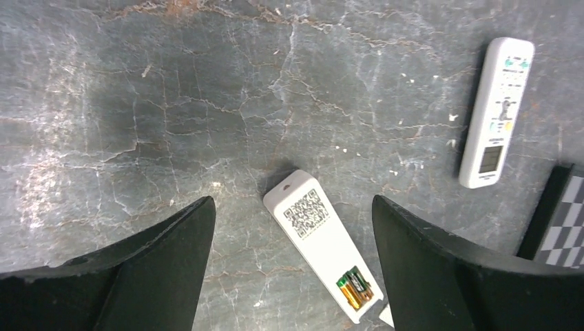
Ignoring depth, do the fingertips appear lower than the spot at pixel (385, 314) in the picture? Nope.
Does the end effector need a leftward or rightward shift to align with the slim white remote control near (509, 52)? right
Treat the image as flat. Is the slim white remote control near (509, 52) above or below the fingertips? Above.
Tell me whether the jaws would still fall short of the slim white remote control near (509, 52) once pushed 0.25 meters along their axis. Nope.
